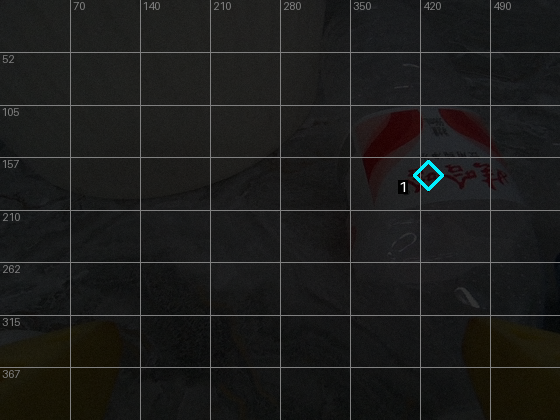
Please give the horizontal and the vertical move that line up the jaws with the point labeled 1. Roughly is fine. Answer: Just 46 mm to the right and 33 mm up.
